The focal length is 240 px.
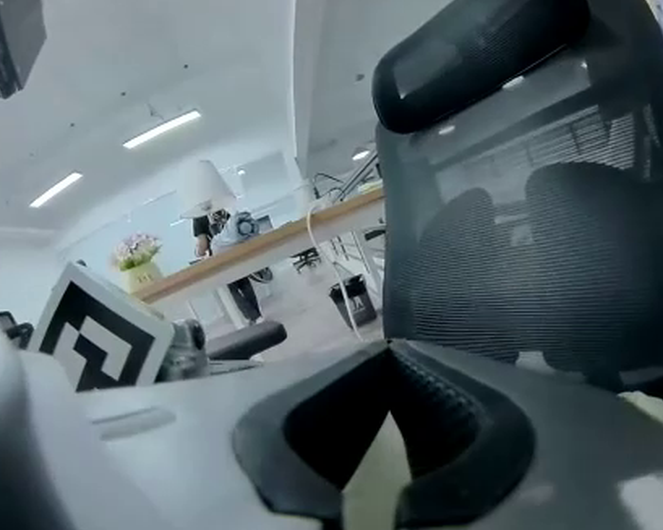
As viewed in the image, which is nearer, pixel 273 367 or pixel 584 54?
pixel 273 367

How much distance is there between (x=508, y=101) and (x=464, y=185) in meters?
0.136

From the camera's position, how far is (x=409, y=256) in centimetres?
36.5

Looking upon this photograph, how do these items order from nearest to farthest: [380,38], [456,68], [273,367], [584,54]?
[273,367] < [584,54] < [456,68] < [380,38]

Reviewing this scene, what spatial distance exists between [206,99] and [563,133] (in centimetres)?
482.7

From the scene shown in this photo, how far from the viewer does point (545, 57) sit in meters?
0.159

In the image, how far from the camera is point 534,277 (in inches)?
8.13

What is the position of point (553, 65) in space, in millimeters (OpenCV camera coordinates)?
(263, -240, 157)

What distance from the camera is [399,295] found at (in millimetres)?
373

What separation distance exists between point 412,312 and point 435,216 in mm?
148

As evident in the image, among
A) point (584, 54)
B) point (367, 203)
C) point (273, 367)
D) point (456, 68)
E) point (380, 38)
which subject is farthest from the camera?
point (380, 38)

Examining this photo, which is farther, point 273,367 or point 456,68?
point 456,68

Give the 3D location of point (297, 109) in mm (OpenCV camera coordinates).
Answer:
(-469, -1772, 2533)

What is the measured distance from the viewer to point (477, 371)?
0.243 feet

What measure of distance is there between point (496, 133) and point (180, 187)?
961 millimetres

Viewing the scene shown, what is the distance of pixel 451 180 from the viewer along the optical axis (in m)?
0.306

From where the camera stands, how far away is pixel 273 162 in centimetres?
444.6

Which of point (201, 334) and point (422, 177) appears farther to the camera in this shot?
point (422, 177)

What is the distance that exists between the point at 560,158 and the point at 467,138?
140 mm

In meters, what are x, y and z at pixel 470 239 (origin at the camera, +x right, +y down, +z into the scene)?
(0.176, -0.029, 0.277)

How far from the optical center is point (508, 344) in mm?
234

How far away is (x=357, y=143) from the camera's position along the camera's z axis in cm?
602.7

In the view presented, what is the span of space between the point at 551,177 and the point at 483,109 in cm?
15.2
